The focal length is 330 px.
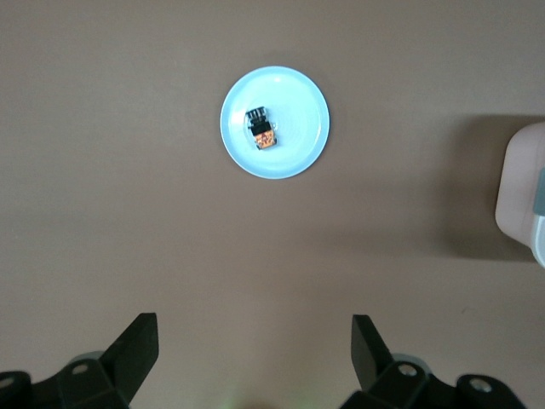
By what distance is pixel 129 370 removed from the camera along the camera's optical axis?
123 millimetres

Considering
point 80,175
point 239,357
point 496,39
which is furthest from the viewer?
point 239,357

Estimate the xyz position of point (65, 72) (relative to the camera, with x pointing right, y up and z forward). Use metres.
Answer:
(-0.372, 0.240, 0.580)

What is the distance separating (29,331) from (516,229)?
941 millimetres

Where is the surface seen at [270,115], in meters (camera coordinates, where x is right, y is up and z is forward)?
(-0.008, 0.160, 0.570)

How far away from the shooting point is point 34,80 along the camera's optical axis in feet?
1.92

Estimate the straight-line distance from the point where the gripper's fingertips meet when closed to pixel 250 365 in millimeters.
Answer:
578

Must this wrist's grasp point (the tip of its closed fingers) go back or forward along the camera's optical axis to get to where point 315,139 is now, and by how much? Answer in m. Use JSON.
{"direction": "forward", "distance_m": 0.406}

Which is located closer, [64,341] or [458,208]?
[458,208]

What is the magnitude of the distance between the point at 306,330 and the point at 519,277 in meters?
0.41

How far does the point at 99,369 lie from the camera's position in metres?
0.10

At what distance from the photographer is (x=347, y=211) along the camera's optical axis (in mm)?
603

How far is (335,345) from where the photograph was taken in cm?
65.8

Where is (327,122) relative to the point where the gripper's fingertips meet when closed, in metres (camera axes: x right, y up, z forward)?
(0.099, 0.208, 0.396)

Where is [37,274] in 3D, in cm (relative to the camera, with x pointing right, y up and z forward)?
(-48.1, -13.4, 66.1)

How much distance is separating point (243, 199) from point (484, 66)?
0.47m

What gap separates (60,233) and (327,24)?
624 millimetres

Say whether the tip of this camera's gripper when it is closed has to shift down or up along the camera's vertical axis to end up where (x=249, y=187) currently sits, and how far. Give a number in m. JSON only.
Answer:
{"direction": "up", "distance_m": 0.101}

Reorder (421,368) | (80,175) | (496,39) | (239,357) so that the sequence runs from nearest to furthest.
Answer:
(421,368) → (496,39) → (80,175) → (239,357)

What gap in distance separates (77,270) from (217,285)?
285mm

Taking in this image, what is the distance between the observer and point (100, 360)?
117 millimetres

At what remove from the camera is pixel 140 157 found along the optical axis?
603 millimetres

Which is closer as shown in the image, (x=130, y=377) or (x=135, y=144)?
(x=130, y=377)

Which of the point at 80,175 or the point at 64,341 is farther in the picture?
the point at 64,341

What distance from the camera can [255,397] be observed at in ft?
2.27

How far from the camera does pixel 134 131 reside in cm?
59.4

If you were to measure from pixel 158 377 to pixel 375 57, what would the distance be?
0.75 m
